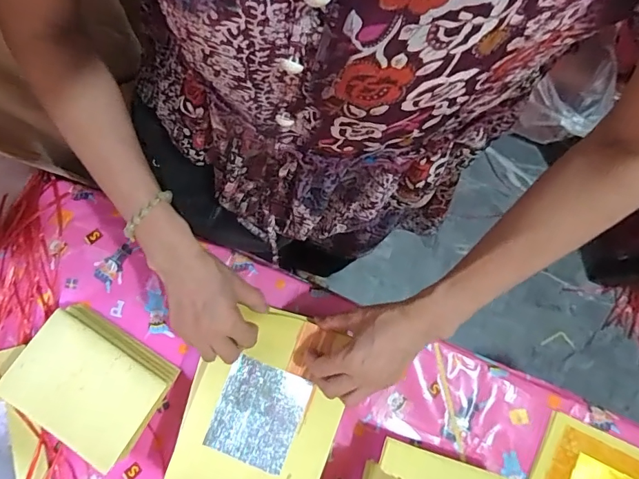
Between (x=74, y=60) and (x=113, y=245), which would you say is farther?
(x=113, y=245)

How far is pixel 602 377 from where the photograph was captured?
1396 millimetres

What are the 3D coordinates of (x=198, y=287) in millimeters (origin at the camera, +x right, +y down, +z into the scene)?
(-117, 46, 414)

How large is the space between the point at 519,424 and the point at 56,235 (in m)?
0.658

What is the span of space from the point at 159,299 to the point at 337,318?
251 millimetres

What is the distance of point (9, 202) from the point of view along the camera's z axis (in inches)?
22.33

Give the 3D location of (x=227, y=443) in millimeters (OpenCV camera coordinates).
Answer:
(-104, 229, 483)

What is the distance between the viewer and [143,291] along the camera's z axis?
572 mm

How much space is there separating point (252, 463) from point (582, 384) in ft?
3.989

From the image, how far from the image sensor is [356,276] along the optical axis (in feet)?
4.673

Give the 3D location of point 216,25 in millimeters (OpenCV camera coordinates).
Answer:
(-55, -112, 230)

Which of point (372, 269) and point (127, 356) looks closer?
point (127, 356)

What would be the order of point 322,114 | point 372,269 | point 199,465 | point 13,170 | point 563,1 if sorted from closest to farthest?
point 563,1, point 322,114, point 199,465, point 13,170, point 372,269

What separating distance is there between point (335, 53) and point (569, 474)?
1.975 feet

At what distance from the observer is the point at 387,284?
1.392 m

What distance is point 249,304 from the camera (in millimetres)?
475

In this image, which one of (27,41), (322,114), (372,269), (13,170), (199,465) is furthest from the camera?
(372,269)

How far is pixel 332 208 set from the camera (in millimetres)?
435

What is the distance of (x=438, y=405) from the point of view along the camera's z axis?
0.588m

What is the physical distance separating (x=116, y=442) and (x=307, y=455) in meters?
0.213

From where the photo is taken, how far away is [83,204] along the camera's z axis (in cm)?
59.5

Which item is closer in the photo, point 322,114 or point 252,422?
point 322,114

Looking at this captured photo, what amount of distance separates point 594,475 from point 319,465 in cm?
34.9
